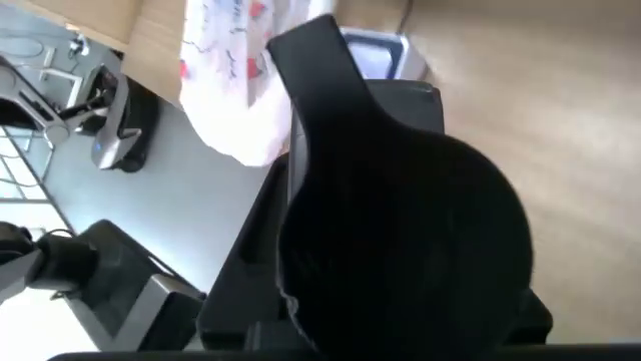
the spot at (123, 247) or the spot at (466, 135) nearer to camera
It's the spot at (466, 135).
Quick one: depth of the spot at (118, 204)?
202.8 cm, roughly.
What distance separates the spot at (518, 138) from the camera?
I'd estimate 34.5 cm.
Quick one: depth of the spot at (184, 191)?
Roughly 172.2 cm.
